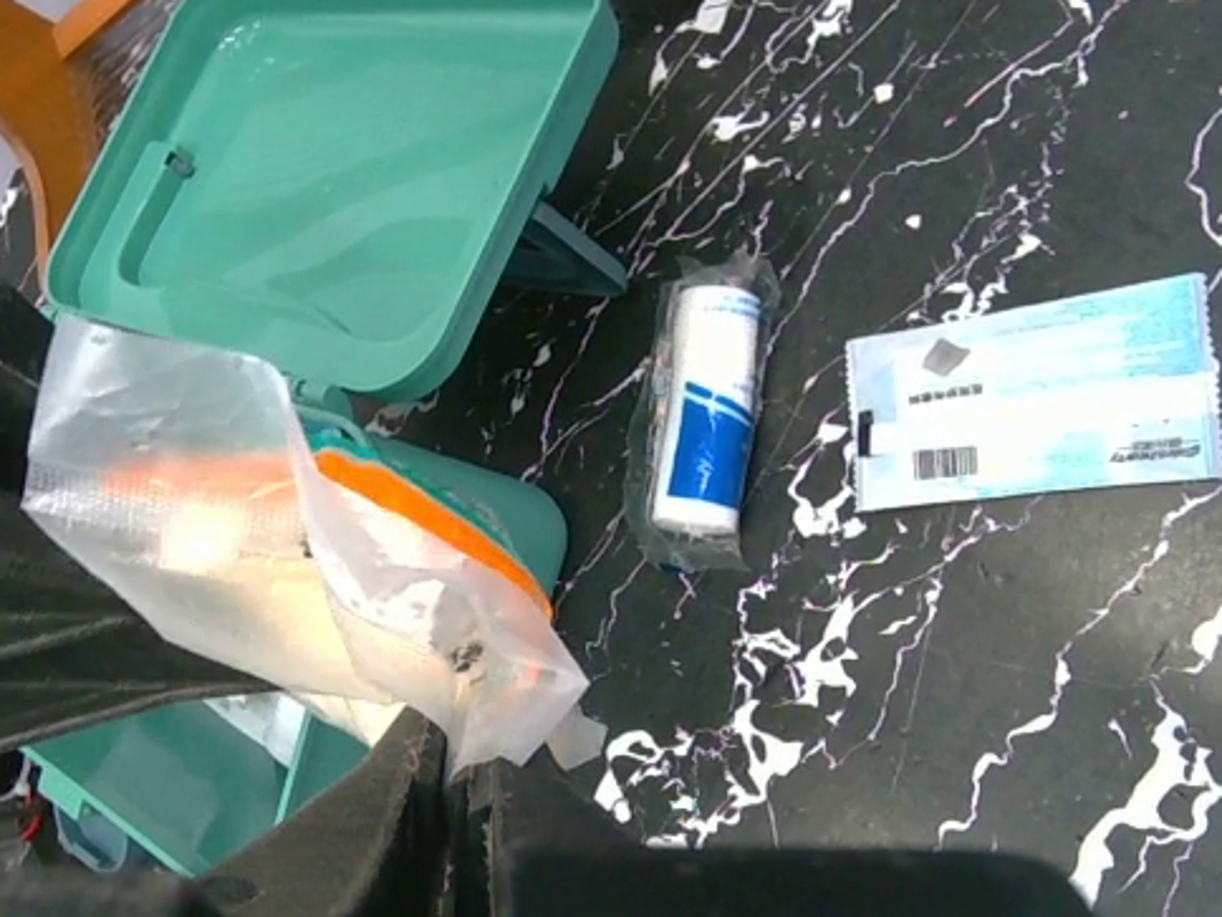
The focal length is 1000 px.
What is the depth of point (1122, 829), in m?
0.28
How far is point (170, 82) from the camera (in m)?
0.42
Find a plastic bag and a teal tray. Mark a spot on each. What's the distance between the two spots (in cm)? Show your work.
Plastic bag: at (177, 478), depth ≈ 13.0 cm
Teal tray: at (329, 160), depth ≈ 37.4 cm
Difference in the image plane ≈ 15.0 cm
Depth difference = 37.4 - 13.0 = 24.4 cm
Distance = √(difference in the image plane² + depth difference²) = √(15.0² + 24.4²) = 28.6 cm
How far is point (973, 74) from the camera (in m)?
0.32
